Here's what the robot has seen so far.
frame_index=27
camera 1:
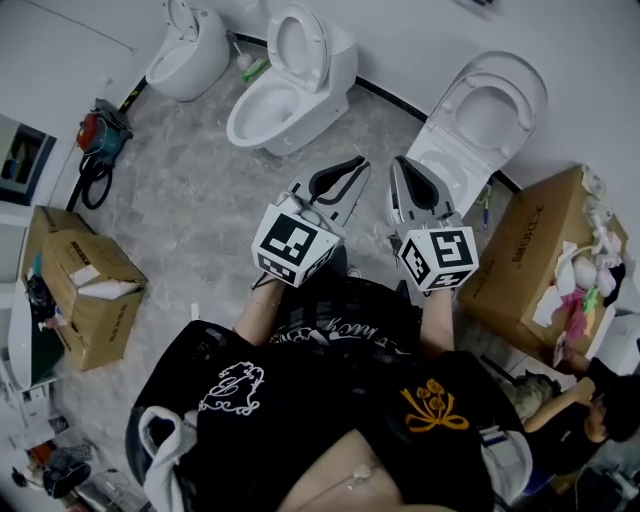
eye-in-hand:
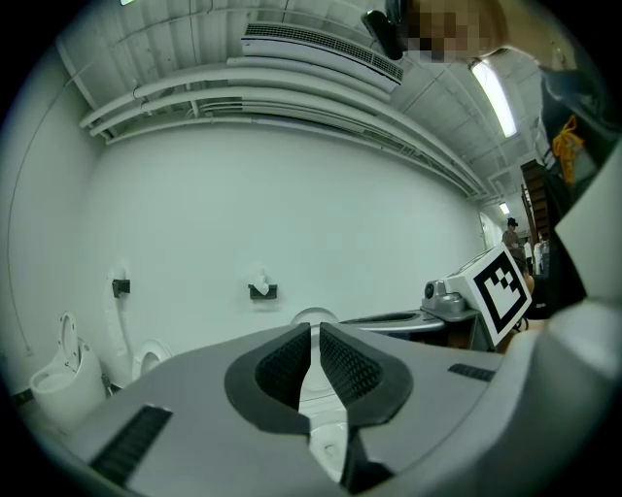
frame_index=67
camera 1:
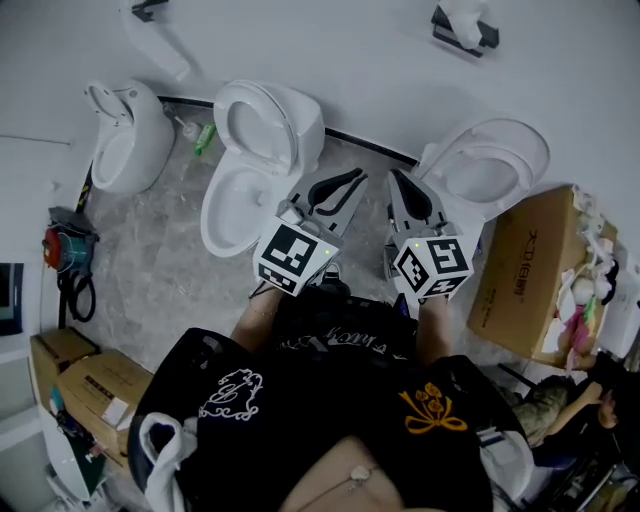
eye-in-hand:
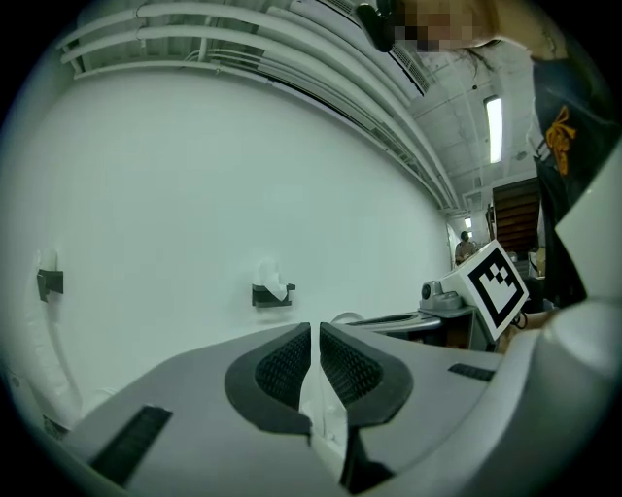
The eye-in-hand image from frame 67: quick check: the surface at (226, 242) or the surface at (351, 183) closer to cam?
The surface at (226, 242)
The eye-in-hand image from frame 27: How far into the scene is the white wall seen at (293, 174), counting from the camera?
110.0cm
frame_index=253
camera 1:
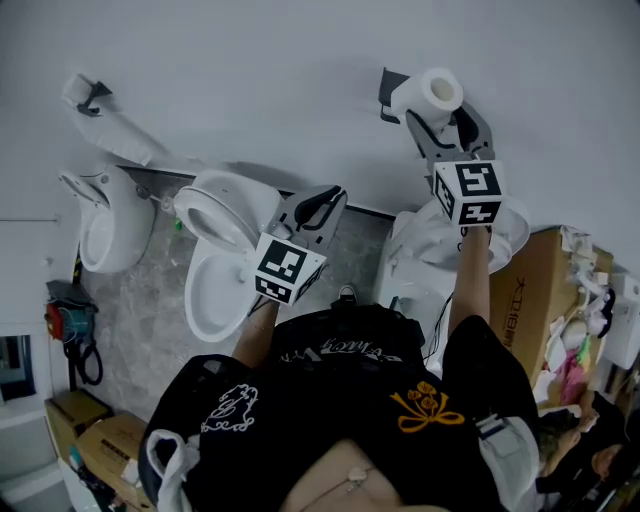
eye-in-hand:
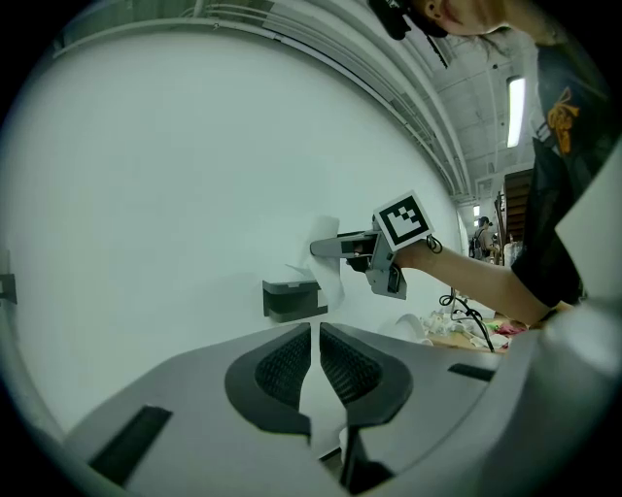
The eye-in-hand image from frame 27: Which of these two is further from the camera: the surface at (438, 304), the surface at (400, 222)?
The surface at (400, 222)
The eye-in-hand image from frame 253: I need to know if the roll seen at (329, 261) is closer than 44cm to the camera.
Yep
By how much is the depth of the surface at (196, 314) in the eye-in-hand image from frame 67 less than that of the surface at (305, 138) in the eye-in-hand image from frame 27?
72.9cm
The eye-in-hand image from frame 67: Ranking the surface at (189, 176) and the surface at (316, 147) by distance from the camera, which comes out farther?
The surface at (316, 147)
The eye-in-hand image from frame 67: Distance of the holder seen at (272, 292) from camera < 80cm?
Yep
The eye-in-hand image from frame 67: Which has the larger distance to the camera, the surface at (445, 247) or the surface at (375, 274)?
The surface at (445, 247)
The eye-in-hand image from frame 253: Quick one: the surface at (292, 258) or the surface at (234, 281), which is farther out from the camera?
The surface at (292, 258)
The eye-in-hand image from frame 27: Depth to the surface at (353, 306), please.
106.5cm
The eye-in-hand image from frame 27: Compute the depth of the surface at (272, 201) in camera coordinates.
102.1cm
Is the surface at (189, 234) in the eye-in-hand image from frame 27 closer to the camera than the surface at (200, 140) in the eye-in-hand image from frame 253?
Nope
